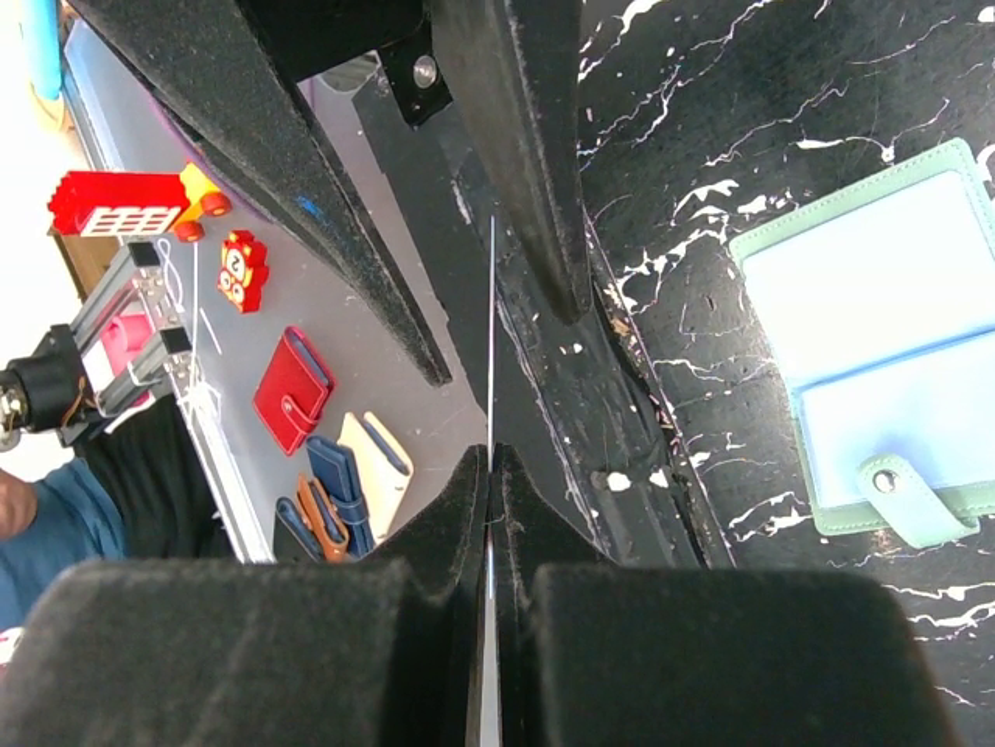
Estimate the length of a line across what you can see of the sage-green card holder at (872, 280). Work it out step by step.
True size ≈ 15.9 cm
Opposite edges: (849, 187), (957, 538)
Size in the image = √((957 − 849)² + (538 − 187)²) = 367 px
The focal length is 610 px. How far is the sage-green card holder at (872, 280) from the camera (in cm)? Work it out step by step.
Depth = focal length × true size / size in the image = 610 × 15.9 / 367 = 26.4 cm
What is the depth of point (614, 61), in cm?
33.8
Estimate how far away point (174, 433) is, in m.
1.024
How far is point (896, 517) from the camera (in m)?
0.249
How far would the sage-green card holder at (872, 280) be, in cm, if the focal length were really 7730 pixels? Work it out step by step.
Depth = focal length × true size / size in the image = 7730 × 15.9 / 367 = 334.9 cm
